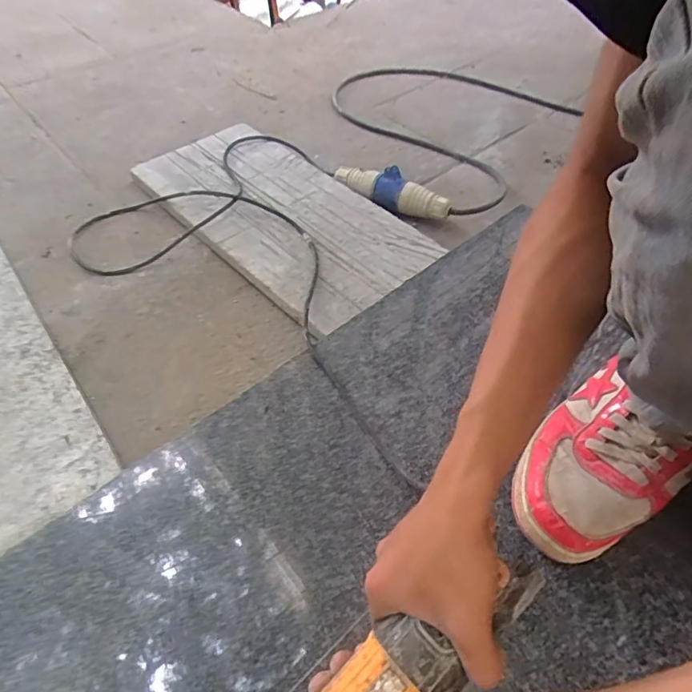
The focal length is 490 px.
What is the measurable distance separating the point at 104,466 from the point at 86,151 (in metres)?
0.653

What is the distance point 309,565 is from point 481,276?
1.293ft

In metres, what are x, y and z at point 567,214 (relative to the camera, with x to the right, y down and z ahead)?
(0.140, -0.083, 0.309)

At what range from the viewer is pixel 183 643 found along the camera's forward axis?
1.228ft

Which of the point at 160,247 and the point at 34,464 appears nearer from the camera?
the point at 34,464

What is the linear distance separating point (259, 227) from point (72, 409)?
1.151 ft

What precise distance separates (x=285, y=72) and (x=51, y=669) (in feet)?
3.620

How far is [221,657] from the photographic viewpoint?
368 mm

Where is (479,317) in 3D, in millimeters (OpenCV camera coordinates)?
(157, -34, 575)

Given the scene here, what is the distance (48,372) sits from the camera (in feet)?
1.841

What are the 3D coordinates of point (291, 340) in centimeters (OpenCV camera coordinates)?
(-6.9, -0.7, 62.1)

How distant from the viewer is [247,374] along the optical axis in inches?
23.25

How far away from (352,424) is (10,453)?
347 mm

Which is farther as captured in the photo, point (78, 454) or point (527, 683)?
point (78, 454)

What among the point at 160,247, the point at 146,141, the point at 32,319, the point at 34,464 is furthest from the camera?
the point at 146,141

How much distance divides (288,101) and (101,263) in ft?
1.803

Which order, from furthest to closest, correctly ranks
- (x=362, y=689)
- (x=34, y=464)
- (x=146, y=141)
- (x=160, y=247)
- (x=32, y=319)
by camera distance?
(x=146, y=141) → (x=160, y=247) → (x=32, y=319) → (x=34, y=464) → (x=362, y=689)

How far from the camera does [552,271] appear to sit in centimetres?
30.4

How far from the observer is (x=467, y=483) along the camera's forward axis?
27.7 cm

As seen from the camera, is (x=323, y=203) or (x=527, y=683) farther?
(x=323, y=203)

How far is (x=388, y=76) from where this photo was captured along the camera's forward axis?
1080 millimetres

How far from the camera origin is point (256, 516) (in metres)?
0.433

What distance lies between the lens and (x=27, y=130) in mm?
926
